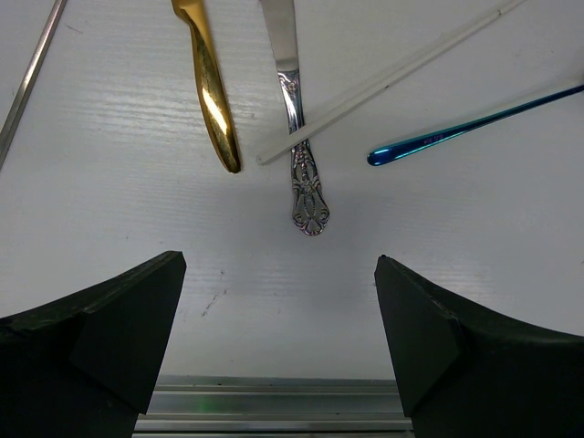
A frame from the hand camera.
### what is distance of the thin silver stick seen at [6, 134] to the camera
Somewhere near 23.1 cm.

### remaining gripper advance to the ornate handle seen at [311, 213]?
Around 8.4 cm forward.

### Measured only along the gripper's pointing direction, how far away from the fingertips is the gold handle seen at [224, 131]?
11.3 cm forward.

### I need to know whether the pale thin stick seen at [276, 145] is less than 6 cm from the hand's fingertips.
nope

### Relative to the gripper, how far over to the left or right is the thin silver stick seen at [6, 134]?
Approximately 18.0 cm to the left.

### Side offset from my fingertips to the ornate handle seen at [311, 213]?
Looks like 1.9 cm to the right.

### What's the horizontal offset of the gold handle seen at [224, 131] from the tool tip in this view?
Roughly 4.0 cm to the left.

